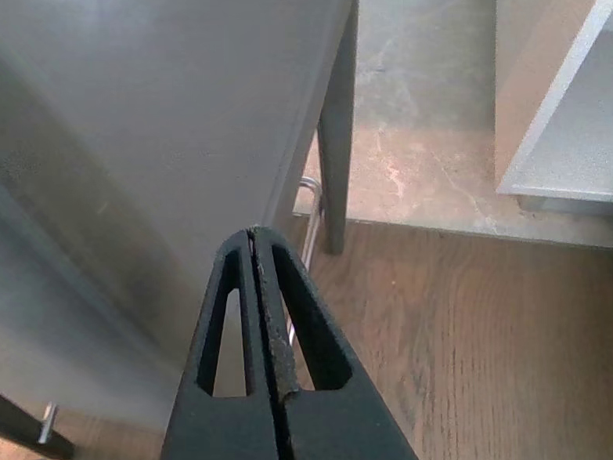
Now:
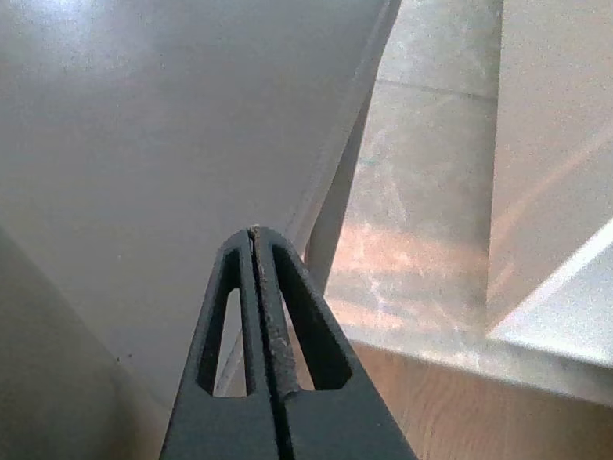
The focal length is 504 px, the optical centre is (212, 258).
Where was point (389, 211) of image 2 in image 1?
[402, 109]
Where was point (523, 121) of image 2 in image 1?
[516, 0]
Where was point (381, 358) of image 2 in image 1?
[405, 233]
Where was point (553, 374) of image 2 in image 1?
[567, 227]
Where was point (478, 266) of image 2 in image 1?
[489, 145]
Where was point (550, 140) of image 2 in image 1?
[535, 1]
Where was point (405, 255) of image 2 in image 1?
[420, 145]
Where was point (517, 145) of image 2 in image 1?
[512, 23]
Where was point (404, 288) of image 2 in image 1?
[421, 173]
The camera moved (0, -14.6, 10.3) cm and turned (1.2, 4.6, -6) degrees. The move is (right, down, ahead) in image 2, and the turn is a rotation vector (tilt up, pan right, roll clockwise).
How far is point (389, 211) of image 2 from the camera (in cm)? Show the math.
Same point in image 1: (402, 109)
Lens distortion: small
Corrected for the turn = (402, 109) rotated by (-1.2, -4.6, 6) degrees = (370, 142)
Parallax in y = 142 - 211 = -69 px
Pixels from centre = 142 - 258 = -116 px
Depth = (focal length · move down - pixels from centre · move ahead) / parallax = (504 · (-14.6) - (-116) · 10.3) / (-69) = (-7358.4 - (-1194.8)) / (-69) = -6163.6 / (-69) = 89.3 cm
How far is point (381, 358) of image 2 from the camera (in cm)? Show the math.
Same point in image 1: (405, 233)
Lens distortion: small
Corrected for the turn = (405, 233) rotated by (-1.2, -4.6, 6) degrees = (361, 262)
Parallax in y = 262 - 358 = -96 px
Pixels from centre = 262 - 258 = 4 px
Depth = (focal length · move down - pixels from centre · move ahead) / parallax = (504 · (-14.6) - 4 · 10.3) / (-96) = (-7358.4 - 41.2) / (-96) = -7399.6 / (-96) = 77.1 cm
